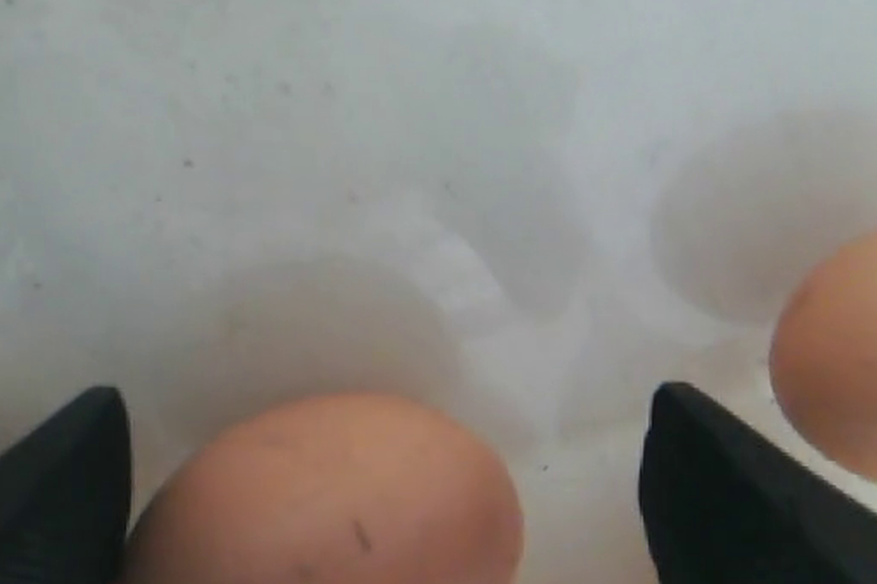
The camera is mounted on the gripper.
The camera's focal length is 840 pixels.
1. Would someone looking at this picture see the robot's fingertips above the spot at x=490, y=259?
No
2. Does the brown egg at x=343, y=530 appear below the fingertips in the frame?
Yes
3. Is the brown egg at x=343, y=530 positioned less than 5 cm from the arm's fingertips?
Yes
